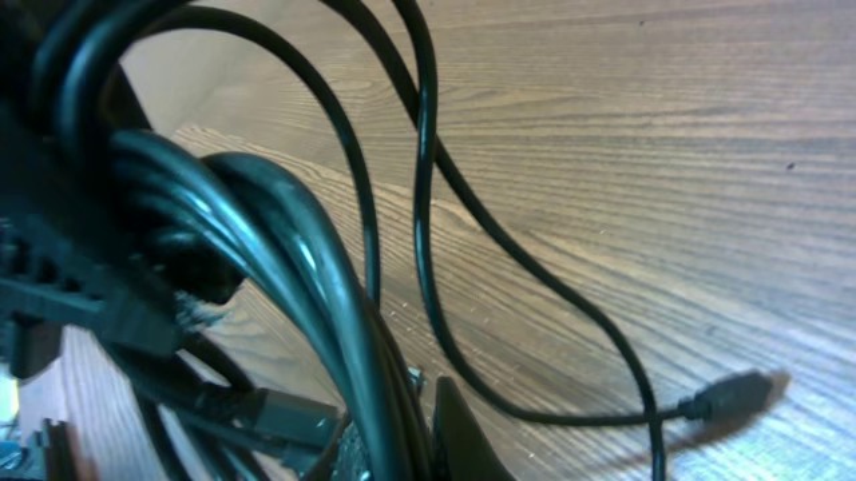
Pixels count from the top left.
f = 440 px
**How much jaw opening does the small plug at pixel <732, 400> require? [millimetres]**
About 16 mm.

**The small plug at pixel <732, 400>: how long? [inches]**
About 1.5 in.

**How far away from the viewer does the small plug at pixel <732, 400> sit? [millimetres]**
About 176 mm.

